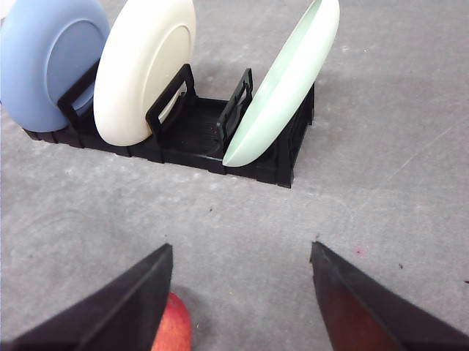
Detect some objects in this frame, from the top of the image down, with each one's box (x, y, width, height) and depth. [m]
- blue plate: [0, 0, 109, 132]; 0.356 m
- light green plate: [223, 0, 117, 167]; 0.252 m
- cream plate: [94, 0, 102, 146]; 0.311 m
- black dish rack: [25, 61, 289, 127]; 0.441 m
- red apple: [152, 292, 39, 59]; 0.236 m

